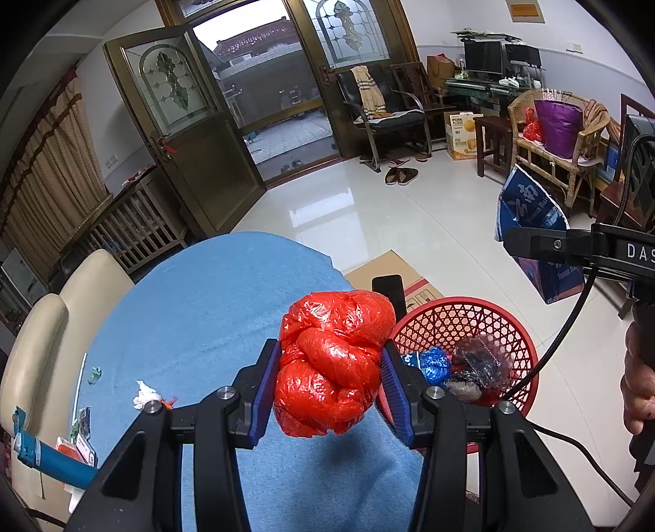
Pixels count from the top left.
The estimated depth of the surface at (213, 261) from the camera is 60 cm.
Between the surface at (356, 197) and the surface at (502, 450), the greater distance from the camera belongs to the surface at (356, 197).
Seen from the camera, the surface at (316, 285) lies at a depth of 42 cm.
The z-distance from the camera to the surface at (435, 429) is 6 cm.
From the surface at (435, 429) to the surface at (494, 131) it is 221 cm.
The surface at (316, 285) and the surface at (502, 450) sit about 39 cm from each other.
